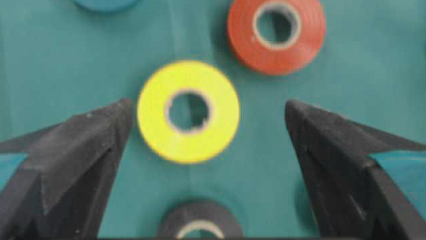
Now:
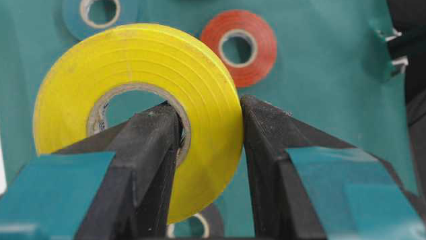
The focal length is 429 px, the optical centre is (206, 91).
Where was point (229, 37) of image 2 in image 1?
[266, 10]
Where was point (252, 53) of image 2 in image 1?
[292, 32]
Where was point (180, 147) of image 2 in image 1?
moved
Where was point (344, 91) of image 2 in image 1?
[402, 88]
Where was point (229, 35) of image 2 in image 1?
[266, 7]
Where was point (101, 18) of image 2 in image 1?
out of view
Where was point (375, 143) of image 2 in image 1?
out of view
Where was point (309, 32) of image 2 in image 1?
[365, 11]
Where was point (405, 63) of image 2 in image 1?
out of view
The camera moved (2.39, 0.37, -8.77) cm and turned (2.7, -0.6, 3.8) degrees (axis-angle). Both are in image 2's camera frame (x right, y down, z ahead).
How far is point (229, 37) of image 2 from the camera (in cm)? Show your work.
Same point in image 1: (266, 10)
Lens distortion: small
Without the rotation = (266, 10) rotated by (-2.7, 0.6, -3.8) degrees = (265, 27)
Parallax in x = 265 - 229 = 36 px
Pixels from centre = 265 - 206 = 59 px
Depth = (focal length · move right - pixels from centre · move ahead) / parallax = (429 · 2.39 - 59 · (-8.77)) / 36 = (1025.31 - (-517.43)) / 36 = 1542.74 / 36 = 42.9 cm
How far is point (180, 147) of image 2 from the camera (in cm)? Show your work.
Same point in image 1: it moved, so can't triangulate
Estimated depth ≈ 15.2 cm
